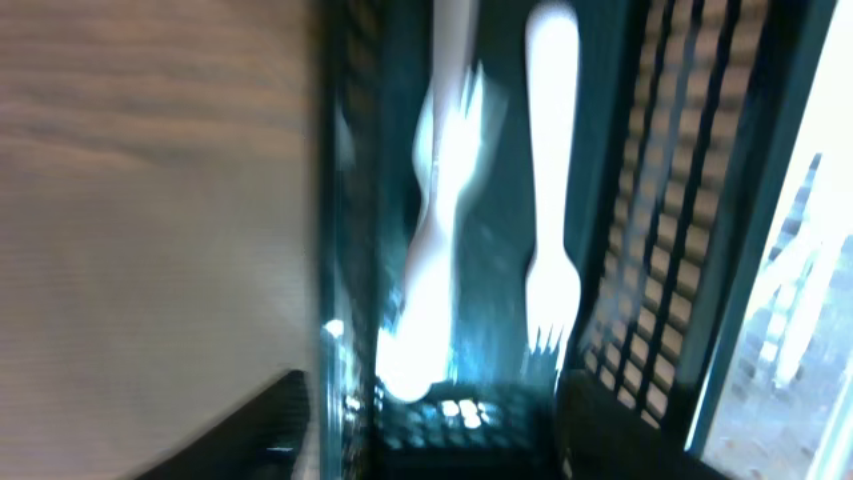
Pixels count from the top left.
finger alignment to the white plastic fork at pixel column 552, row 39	2.0 in to the right; 2.7 in up
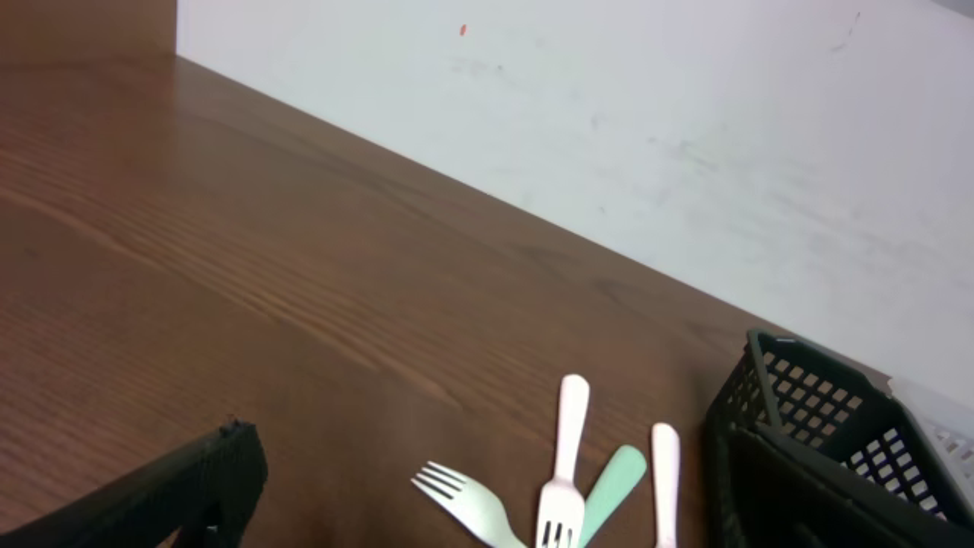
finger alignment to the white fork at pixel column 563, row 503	1.8 in to the right; 7.3 in down
